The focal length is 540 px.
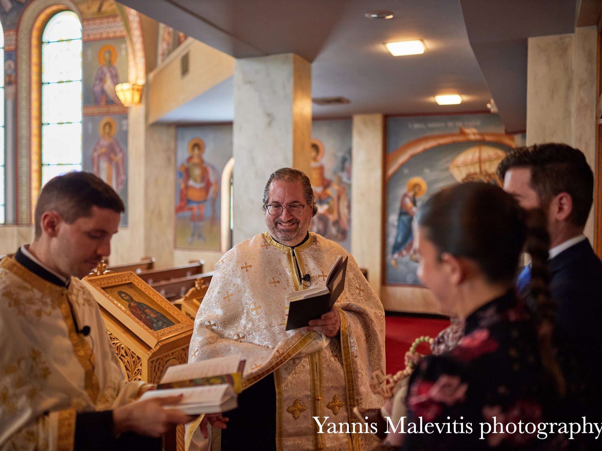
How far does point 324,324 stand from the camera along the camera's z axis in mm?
2659

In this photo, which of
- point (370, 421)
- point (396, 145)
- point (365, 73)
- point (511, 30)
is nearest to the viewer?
point (370, 421)

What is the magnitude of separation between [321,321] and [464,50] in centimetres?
407

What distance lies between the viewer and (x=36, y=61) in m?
12.6

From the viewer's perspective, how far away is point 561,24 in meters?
4.29

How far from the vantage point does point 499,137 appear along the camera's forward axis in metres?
9.71

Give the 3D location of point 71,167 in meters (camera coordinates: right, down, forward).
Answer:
(-5.48, -1.38, 12.65)

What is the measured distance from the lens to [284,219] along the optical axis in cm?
283

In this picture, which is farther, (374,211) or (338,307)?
(374,211)

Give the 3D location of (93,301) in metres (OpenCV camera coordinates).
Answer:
(-0.72, 0.26, 1.84)

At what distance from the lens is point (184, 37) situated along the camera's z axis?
33.6ft

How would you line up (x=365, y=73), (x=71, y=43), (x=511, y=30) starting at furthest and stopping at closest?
(x=71, y=43), (x=365, y=73), (x=511, y=30)

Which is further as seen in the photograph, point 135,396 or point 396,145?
point 396,145

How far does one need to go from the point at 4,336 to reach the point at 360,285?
6.30 ft

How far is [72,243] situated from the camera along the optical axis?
1597 mm

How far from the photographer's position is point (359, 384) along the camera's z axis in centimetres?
277

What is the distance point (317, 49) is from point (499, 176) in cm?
383

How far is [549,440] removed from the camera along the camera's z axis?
1261 mm

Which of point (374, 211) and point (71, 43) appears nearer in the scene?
point (374, 211)

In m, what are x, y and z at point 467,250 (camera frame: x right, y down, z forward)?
(0.38, 0.06, 1.23)

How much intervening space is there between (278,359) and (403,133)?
819 cm

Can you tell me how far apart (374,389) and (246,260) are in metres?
1.53

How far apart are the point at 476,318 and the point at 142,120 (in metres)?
10.7
